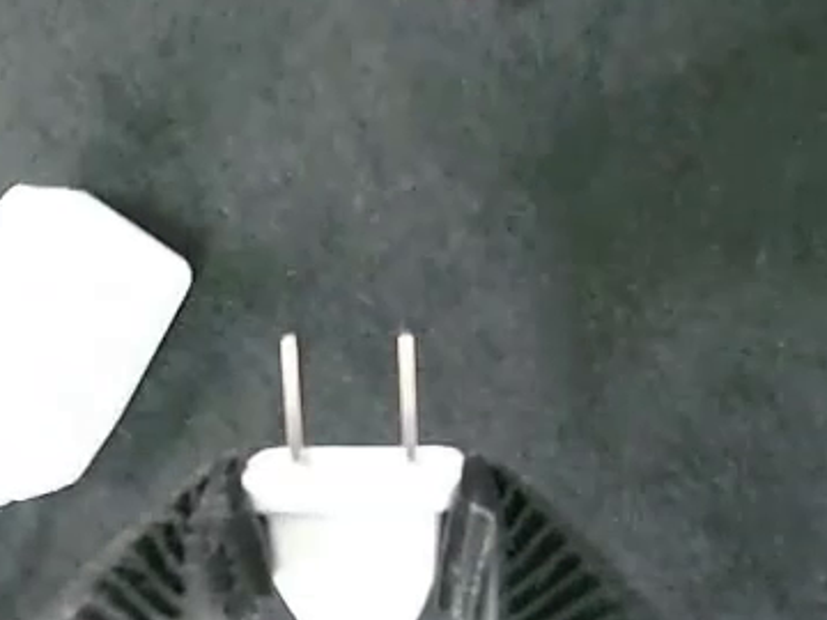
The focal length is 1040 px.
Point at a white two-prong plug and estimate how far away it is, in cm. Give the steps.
Position in the image: (350, 513)
Edge pixels: (269, 538), (434, 570)
Size in the image = √((434 - 269)² + (570 - 538)²) = 168 px
True size ≈ 2.0 cm
Depth = focal length · true size / size in the image = 1040 · 2.0 / 168 = 12.4 cm
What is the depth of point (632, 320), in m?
0.16
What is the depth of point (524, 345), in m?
0.16
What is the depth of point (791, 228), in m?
0.15
